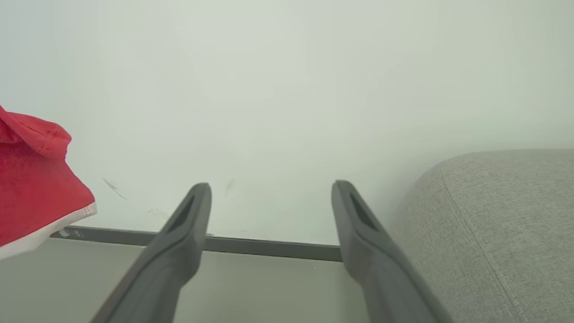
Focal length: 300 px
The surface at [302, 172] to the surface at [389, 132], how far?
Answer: 0.152 meters
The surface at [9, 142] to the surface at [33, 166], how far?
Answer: 0.024 meters
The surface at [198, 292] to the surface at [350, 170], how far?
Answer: 0.385 meters
